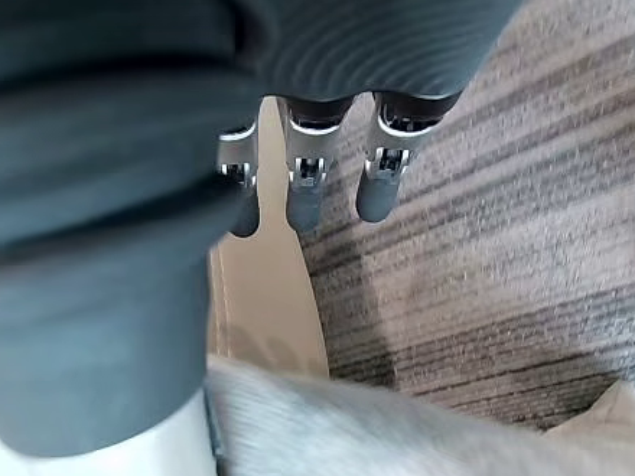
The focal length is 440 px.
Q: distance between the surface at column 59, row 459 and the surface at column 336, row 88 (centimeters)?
Approximately 7.6 centimeters
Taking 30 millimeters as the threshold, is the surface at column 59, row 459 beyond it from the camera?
Yes
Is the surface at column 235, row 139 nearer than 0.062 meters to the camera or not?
No
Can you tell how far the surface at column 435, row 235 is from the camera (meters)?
Approximately 0.424 meters
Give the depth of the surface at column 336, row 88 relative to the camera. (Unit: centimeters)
Approximately 8.5 centimeters
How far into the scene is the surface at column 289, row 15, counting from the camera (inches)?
Approximately 2.4 inches
